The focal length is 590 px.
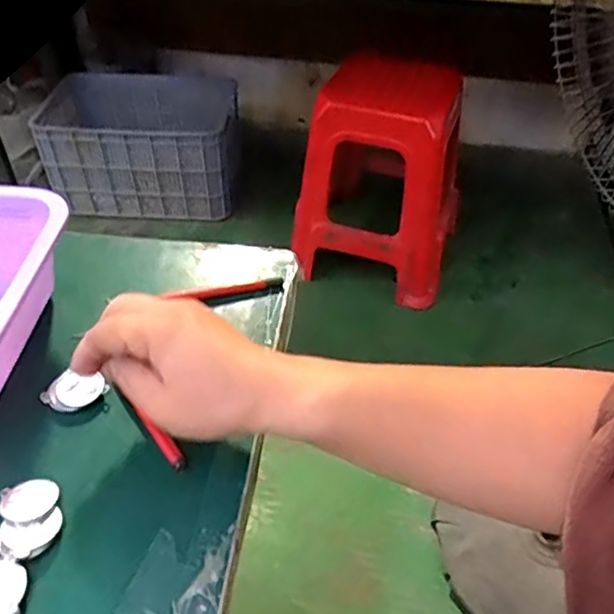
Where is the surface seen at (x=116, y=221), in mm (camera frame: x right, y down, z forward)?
(-538, -242, 1679)

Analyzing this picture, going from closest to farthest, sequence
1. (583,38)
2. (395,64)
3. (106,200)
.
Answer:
(583,38) < (395,64) < (106,200)

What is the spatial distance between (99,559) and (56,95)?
5.417 feet

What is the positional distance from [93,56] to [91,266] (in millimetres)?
1657

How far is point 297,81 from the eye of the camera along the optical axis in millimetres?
1835

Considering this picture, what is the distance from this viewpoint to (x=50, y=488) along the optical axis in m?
0.335

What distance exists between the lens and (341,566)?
101.7cm

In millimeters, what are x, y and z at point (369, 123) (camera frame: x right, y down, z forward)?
(125, -368, 1190)

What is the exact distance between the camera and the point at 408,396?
12.71 inches

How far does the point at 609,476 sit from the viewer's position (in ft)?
0.903

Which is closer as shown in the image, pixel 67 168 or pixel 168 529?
pixel 168 529

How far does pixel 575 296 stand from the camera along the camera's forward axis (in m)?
1.439

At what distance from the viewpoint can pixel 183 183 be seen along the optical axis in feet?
5.184

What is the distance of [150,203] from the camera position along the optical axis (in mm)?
1630

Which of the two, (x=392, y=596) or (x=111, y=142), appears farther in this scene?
(x=111, y=142)

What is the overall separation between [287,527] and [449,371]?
0.814 m

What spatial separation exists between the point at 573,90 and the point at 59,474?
0.536 metres

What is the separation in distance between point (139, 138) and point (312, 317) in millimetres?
626

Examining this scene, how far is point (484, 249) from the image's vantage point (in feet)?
5.025

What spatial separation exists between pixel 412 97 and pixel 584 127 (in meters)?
0.998

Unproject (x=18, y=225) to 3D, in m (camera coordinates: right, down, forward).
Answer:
(-0.206, -0.058, 0.425)

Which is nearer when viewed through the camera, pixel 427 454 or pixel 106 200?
pixel 427 454

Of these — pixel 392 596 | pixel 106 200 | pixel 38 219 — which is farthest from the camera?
pixel 106 200
